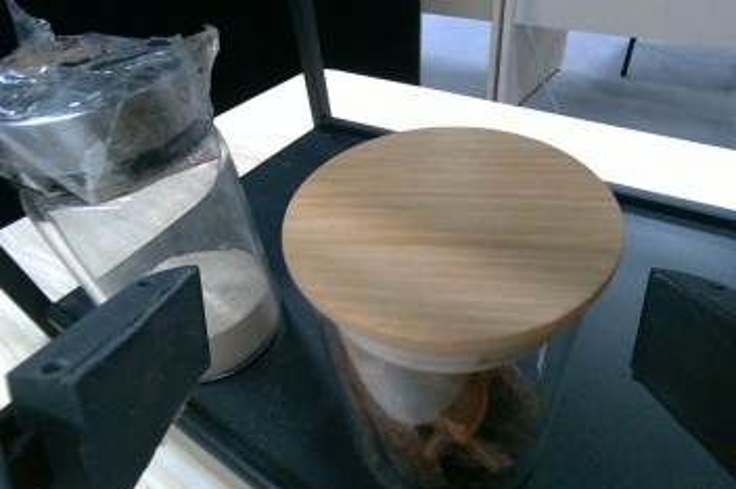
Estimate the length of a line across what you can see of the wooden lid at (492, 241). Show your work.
Physical size ≈ 6.4 cm
Endpoints: (285, 241), (622, 241)
Size in pixels = 622 − 285 = 337 px
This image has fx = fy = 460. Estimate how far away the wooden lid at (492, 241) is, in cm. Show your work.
Depth = focal length × physical size ÷ size in pixels = 460 × 6.4 ÷ 337 = 8.7 cm
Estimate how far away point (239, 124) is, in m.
0.359
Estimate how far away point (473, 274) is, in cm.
7.9
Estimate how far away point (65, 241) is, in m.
0.123
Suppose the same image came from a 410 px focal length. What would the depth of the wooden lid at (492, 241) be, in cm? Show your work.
Depth = focal length × physical size ÷ size in pixels = 410 × 6.4 ÷ 337 = 7.8 cm
